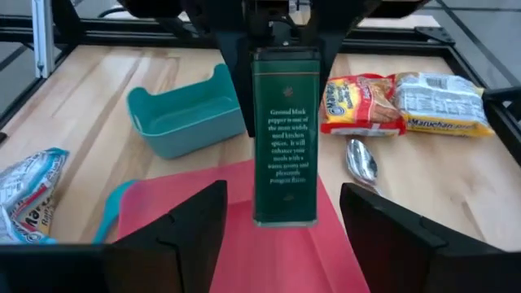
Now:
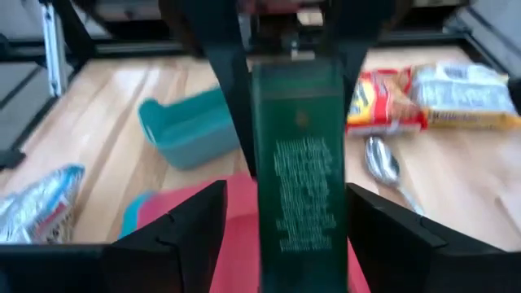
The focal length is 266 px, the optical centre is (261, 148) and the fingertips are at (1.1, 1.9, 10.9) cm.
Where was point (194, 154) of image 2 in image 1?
[181, 144]
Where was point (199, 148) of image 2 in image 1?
[186, 139]
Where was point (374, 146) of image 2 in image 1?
[354, 147]
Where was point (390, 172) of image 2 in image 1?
[368, 171]
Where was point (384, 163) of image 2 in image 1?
[363, 163]
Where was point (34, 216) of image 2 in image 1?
[14, 197]
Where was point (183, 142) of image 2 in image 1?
[170, 132]
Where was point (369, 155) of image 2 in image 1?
[349, 155]
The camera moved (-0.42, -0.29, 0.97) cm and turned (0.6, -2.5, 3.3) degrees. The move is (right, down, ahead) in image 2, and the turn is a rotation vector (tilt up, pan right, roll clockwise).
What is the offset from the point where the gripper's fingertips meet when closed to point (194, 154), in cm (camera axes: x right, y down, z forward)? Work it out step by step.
Match in image 1: (181, 144)
Lens distortion: small
Corrected for the turn = (181, 144) rotated by (-0.6, 2.5, -3.3) degrees = (193, 151)
Parallax in y = 151 - 154 = -3 px, too small to triangulate
Estimated depth ≈ 32.5 cm
Right of the camera = (x - centre x) × depth / focal length = (194 - 261) × 32.5 / 266 = -8.2 cm
Down from the camera = (y - centre y) × depth / focal length = (154 - 148) × 32.5 / 266 = 0.7 cm
From the fingertips = (right, down, depth) - fingertips = (-8.2, 0.7, 32.5) - (1.1, 1.9, 10.9) = (-9.3, -1.2, 21.6) cm
Would the fingertips close on that exact spot? no
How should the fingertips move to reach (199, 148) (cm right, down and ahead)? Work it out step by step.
Match in image 1: (186, 139)
Lens distortion: small
Corrected for the turn = (186, 139) rotated by (-0.6, 2.5, -3.3) degrees = (198, 146)
Parallax in y = 146 - 148 = -2 px, too small to triangulate
Estimated depth ≈ 32.1 cm
Right of the camera = (x - centre x) × depth / focal length = (199 - 261) × 32.1 / 266 = -7.5 cm
Down from the camera = (y - centre y) × depth / focal length = (148 - 148) × 32.1 / 266 = 0.0 cm
From the fingertips = (right, down, depth) - fingertips = (-7.5, 0.0, 32.1) - (1.1, 1.9, 10.9) = (-8.6, -1.9, 21.2) cm
Would the fingertips close on that exact spot? no
